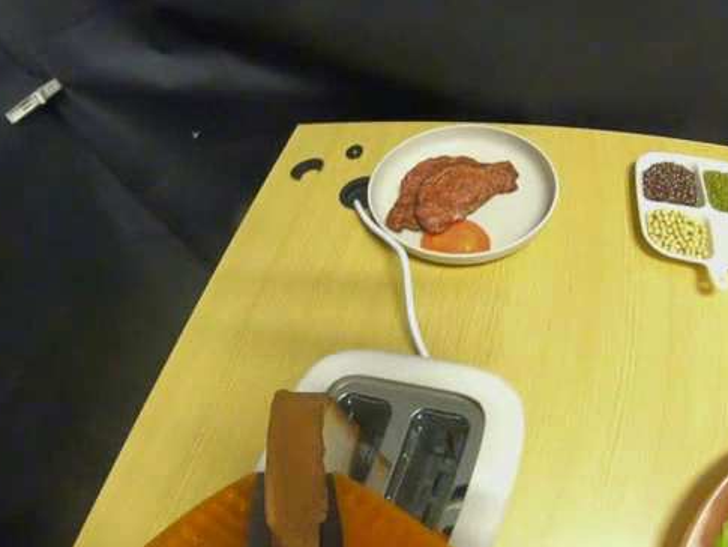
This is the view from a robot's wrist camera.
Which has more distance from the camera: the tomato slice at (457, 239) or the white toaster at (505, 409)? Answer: The tomato slice, by depth.
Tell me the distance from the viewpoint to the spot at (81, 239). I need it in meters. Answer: Approximately 0.695m.
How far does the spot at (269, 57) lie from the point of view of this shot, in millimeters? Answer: The depth is 629mm.
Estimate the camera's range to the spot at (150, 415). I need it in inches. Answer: Approximately 18.1in.
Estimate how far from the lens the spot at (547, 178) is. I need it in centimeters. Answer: 50.9cm.
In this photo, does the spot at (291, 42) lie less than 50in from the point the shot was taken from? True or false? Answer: True.
